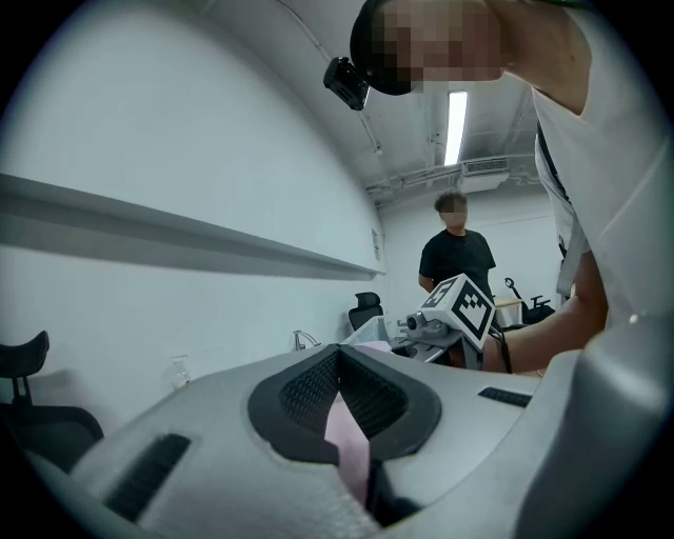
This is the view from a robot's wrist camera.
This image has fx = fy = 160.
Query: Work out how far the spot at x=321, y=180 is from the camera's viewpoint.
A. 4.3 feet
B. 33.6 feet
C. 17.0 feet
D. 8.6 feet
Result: A
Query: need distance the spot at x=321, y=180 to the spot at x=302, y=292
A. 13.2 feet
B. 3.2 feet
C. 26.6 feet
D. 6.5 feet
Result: B
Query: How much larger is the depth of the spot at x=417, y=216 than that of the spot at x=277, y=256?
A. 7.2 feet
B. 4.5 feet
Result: A
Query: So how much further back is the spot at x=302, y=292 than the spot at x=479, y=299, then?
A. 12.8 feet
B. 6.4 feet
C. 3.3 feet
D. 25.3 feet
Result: C
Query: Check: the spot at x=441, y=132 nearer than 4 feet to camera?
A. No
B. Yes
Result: A
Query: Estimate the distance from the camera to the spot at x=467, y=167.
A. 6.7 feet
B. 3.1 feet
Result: A
